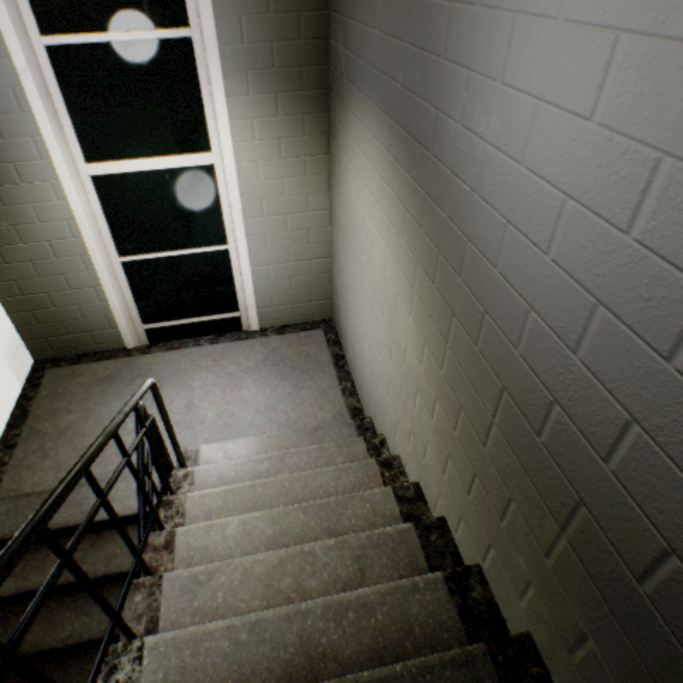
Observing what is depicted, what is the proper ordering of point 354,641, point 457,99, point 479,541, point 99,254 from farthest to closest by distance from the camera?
point 99,254 > point 479,541 > point 354,641 > point 457,99

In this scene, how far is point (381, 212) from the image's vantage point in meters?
2.51

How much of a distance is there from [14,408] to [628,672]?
448 centimetres

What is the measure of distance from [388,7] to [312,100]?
60.1 inches

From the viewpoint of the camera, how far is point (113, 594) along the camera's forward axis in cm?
315

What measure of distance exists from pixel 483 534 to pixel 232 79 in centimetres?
324

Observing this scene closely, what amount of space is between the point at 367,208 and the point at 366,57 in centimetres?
83

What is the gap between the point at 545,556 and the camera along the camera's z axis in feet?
4.79

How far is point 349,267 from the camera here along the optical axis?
141 inches

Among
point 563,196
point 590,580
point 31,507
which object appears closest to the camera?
point 563,196

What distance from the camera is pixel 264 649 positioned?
1736 millimetres

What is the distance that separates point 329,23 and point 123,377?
342 cm

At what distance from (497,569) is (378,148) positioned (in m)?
2.02

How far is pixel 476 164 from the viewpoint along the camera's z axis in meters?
1.44

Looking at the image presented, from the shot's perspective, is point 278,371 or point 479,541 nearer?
point 479,541

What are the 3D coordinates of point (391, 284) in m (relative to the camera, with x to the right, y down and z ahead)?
(0.28, -0.33, 2.55)

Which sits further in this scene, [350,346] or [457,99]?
[350,346]

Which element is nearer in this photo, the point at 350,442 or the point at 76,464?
the point at 76,464

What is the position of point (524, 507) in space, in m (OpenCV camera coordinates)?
(0.58, 0.53, 1.53)

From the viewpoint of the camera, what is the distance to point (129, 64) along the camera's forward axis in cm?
306

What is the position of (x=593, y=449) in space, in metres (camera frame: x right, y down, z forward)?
(0.61, 0.26, 1.15)

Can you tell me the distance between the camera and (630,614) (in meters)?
1.14

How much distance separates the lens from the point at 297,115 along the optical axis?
3388mm
